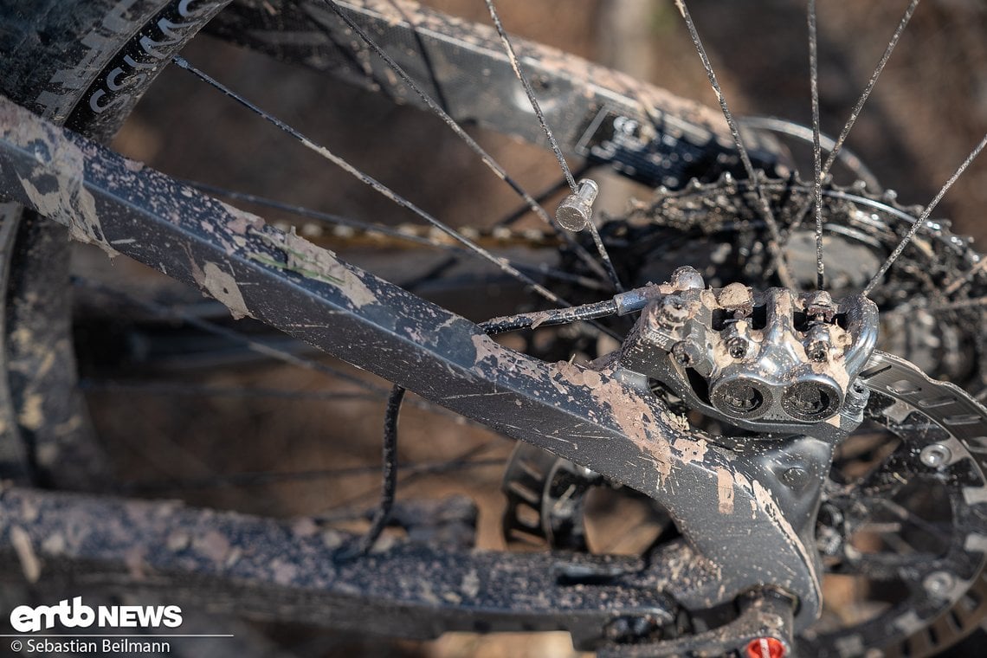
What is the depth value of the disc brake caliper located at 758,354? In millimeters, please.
498
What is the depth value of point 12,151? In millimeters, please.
506
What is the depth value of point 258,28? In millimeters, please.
601
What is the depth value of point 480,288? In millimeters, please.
726
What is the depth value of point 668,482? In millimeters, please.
534
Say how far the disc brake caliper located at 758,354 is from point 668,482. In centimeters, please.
6.4
